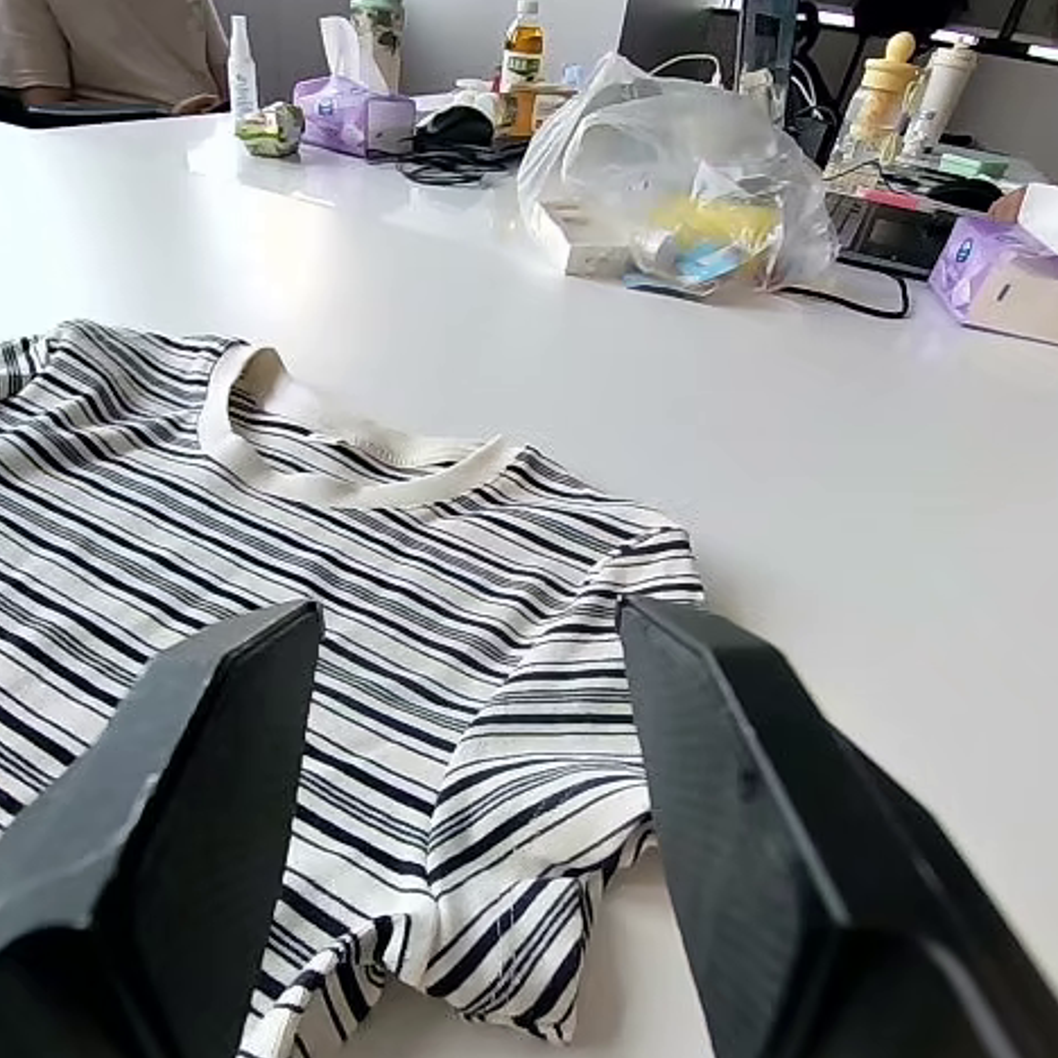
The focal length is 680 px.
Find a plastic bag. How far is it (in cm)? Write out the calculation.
Pixel: (677, 186)
Opposite edges: (530, 147), (832, 232)
Apparent span = sqrt((832 - 530)^2 + (232 - 147)^2) = 314 px
Actual span ≈ 27.3 cm
Distance = focal length * actual span / apparent span = 680 * 27.3 / 314 = 59.1 cm
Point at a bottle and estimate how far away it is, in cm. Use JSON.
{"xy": [527, 32], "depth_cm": 102.4}
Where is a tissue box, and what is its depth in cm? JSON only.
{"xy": [1038, 283], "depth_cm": 55.9}
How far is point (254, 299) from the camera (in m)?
0.463
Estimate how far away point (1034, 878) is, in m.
0.193
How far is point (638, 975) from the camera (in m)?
0.162
